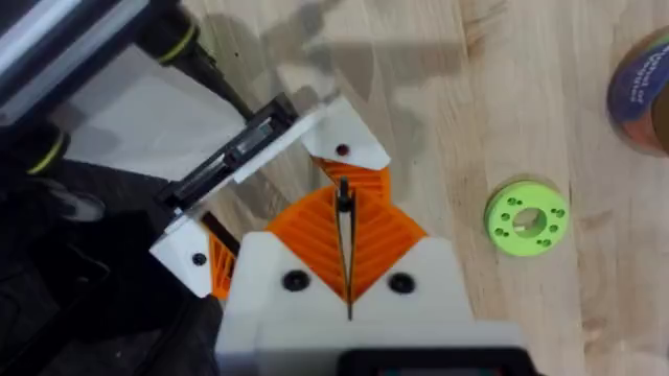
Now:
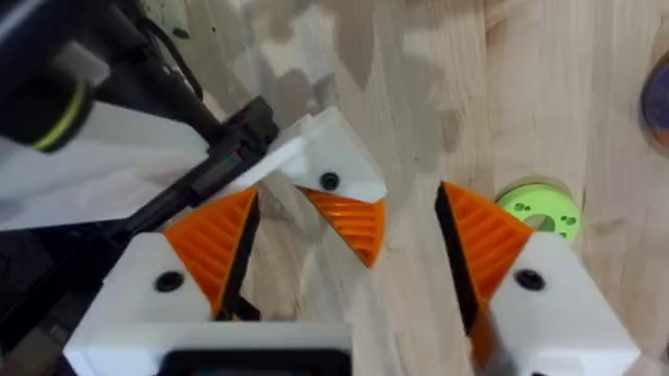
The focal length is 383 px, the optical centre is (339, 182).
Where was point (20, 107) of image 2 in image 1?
[161, 28]
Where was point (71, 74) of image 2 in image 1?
[186, 15]
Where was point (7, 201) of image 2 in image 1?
[113, 131]
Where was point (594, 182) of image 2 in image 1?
[577, 177]
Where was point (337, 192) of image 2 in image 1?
[349, 160]
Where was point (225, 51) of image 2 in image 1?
[246, 73]
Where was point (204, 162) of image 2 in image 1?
[245, 130]
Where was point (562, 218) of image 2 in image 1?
[553, 211]
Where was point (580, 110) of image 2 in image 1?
[556, 112]
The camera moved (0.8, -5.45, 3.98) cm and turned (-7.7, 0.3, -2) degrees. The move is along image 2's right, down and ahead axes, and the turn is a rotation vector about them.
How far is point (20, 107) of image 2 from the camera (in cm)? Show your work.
In image 1: (161, 28)
Lens distortion: small
Corrected for the turn = (161, 28) rotated by (7.7, -0.3, 2) degrees = (153, -43)
Disparity in y = -43 - 107 = -150 px
Pixels from centre = -43 - 182 = -225 px
Depth = (focal length * move down - pixels from centre * move ahead) / disparity = (383 * (-5.45) - (-225) * 3.98) / (-150) = (-2087.35 - (-895.5)) / (-150) = -1191.85 / (-150) = 7.9 cm
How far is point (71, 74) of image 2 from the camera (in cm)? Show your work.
In image 1: (186, 15)
Lens distortion: small
Corrected for the turn = (186, 15) rotated by (7.7, -0.3, 2) degrees = (180, -57)
Disparity in y = -57 - 74 = -131 px
Pixels from centre = -57 - 182 = -239 px
Depth = (focal length * move down - pixels from centre * move ahead) / disparity = (383 * (-5.45) - (-239) * 3.98) / (-131) = (-2087.35 - (-951.22)) / (-131) = -1136.13 / (-131) = 8.7 cm
